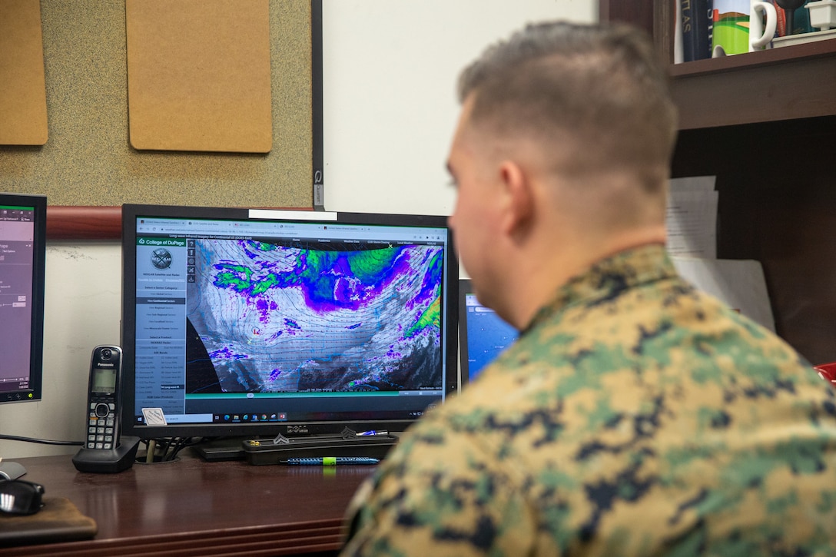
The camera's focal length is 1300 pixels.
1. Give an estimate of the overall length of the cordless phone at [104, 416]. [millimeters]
184 mm
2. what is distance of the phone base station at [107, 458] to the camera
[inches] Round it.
73 in
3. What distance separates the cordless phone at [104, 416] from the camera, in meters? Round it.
1.87 m
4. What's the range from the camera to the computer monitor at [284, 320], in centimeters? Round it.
195 cm
